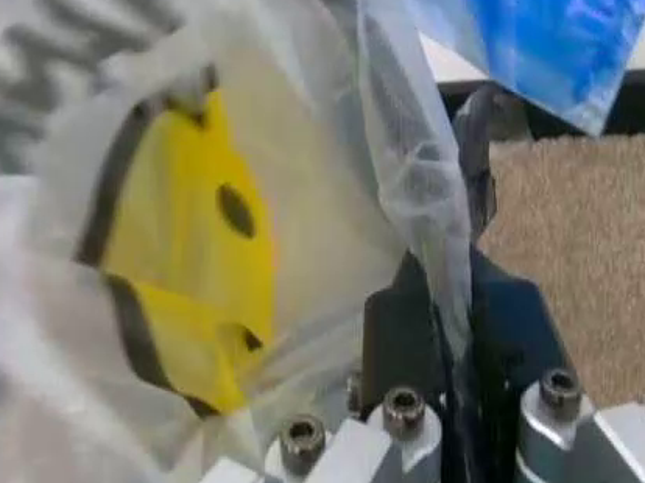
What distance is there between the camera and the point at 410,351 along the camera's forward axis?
9.9 cm

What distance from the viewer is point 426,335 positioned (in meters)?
0.10

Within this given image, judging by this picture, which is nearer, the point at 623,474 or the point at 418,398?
the point at 623,474

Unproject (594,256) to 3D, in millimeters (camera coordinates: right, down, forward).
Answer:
(220, 9, 382)

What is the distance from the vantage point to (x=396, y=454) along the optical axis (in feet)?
0.26

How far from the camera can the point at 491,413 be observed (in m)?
0.10

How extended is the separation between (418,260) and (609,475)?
0.06 m

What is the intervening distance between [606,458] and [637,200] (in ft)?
1.29

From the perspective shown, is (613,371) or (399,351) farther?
(613,371)

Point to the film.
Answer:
(421,204)

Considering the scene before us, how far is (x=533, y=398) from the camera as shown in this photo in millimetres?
85

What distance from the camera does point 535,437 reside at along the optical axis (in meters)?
0.08

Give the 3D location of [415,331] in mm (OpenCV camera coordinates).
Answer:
(20, 14, 104)

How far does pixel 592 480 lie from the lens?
7.4 centimetres

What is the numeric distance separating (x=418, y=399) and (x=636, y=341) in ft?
1.09

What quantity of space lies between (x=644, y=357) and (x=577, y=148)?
160 mm

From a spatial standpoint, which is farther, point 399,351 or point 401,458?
point 399,351

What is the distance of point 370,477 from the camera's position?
0.07m
